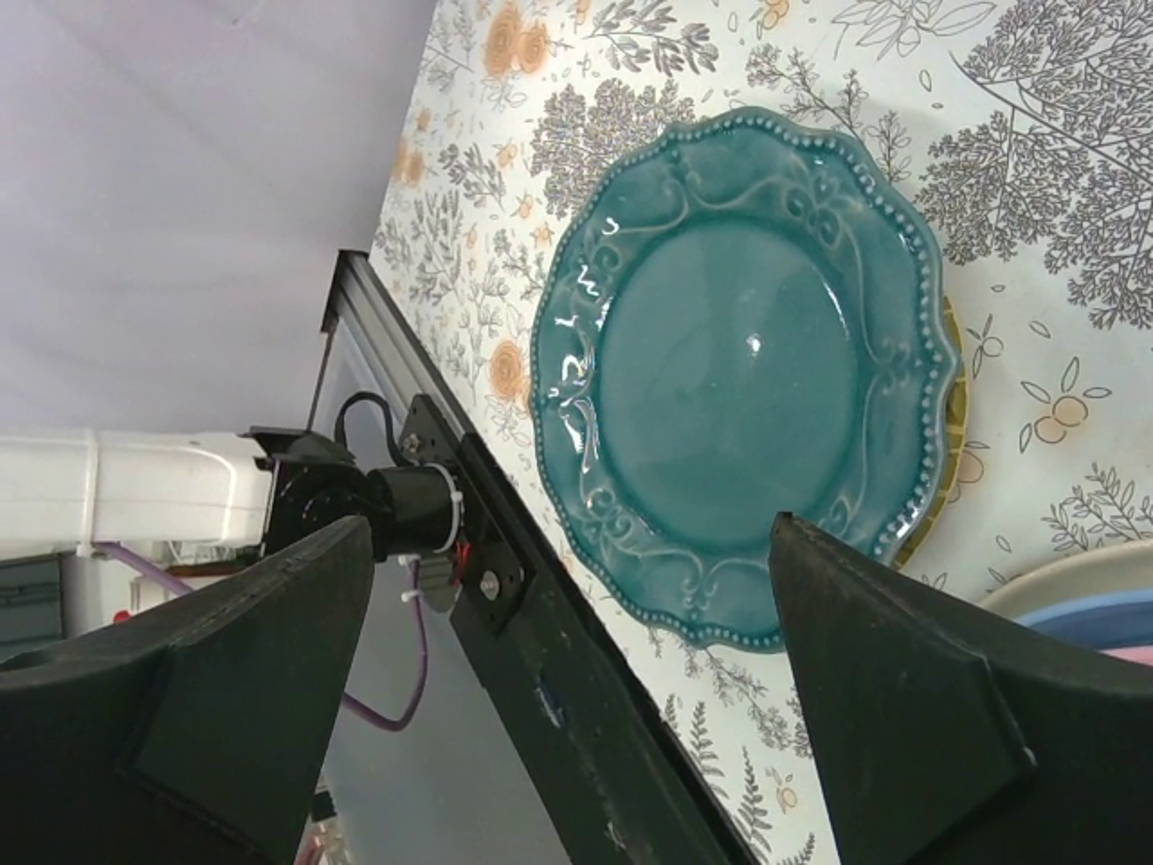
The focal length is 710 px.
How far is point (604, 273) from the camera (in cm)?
32.2
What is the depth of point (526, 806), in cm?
46.5
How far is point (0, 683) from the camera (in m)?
0.06
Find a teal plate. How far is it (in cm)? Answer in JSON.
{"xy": [746, 359], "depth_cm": 27.3}
